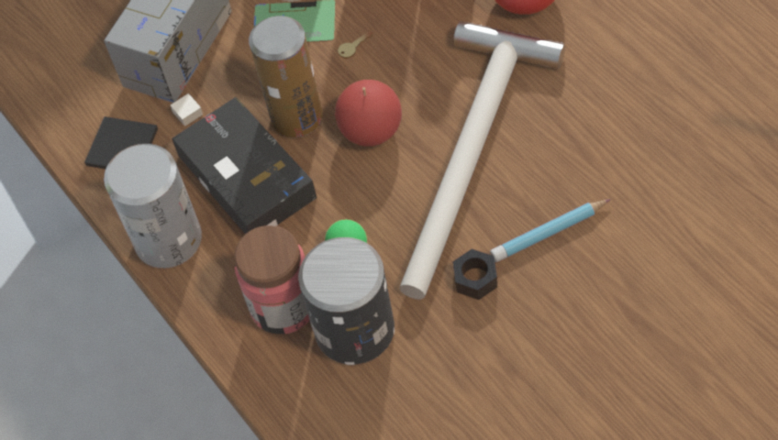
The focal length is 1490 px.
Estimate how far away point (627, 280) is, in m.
1.37
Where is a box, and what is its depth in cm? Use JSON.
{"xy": [244, 167], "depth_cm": 144.2}
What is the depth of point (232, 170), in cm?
144.1
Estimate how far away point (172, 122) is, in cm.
152.0
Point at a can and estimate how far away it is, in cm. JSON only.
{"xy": [286, 76], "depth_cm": 140.5}
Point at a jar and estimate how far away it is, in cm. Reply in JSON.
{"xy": [272, 279], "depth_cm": 129.3}
